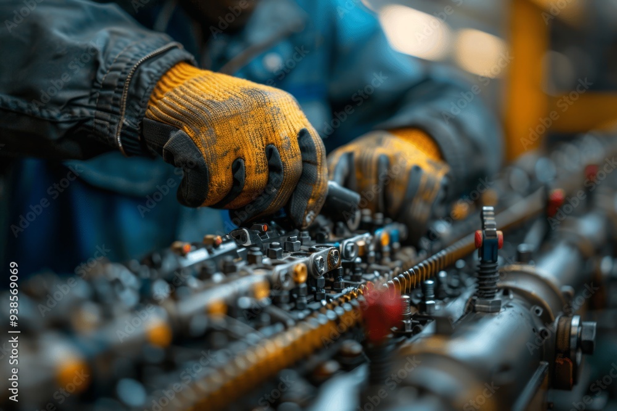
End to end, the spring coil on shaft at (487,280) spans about 2.8 centimetres.
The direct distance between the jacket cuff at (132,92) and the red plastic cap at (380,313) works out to 27.0 centimetres.
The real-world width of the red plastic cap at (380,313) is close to 2.5 centimetres.
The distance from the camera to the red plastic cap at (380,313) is 51.4 centimetres.
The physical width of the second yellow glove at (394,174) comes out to 11.7 centimetres.
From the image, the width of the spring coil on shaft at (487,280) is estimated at 1.5 centimetres.
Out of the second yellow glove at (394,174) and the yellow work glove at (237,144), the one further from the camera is the second yellow glove.
